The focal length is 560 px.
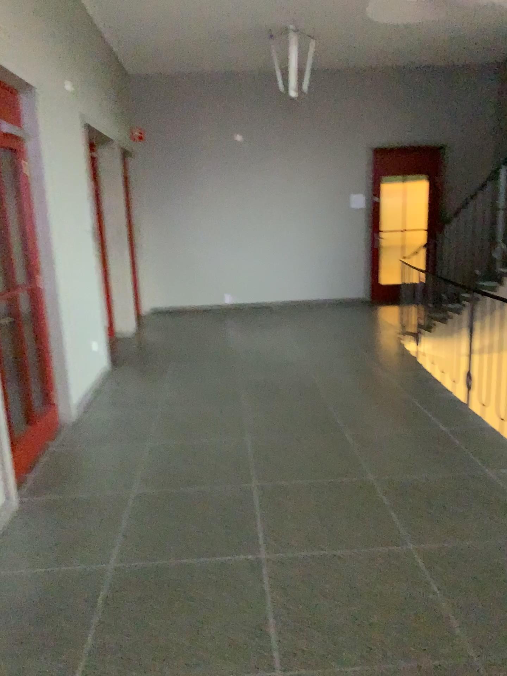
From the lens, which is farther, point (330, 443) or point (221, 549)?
point (330, 443)

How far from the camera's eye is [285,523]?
2840 millimetres

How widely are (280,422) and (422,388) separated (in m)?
1.41

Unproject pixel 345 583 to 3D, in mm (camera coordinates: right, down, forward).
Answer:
(394, 1066, 2359)

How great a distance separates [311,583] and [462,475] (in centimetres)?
135

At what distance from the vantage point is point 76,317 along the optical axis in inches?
183

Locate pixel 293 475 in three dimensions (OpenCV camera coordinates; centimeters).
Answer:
(24, 86, 334)

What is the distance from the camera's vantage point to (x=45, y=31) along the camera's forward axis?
3.99 metres

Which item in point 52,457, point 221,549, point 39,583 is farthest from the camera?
point 52,457

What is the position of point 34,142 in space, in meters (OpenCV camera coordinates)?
(-1.46, -1.25, 3.74)

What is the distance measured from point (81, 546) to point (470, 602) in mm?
1736

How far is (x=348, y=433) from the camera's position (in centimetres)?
393

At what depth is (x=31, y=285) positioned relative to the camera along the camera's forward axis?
3.67 meters

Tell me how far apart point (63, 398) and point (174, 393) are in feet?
3.40

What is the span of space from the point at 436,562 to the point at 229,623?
96 cm

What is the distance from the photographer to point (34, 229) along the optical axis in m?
3.76

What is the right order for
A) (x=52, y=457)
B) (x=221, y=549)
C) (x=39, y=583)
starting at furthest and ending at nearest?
(x=52, y=457) > (x=221, y=549) > (x=39, y=583)

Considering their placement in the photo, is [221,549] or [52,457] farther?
[52,457]

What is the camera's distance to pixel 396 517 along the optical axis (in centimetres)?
286

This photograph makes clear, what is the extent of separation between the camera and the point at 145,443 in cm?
386

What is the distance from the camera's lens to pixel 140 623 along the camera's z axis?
2.17 metres

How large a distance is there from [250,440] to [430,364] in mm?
1978
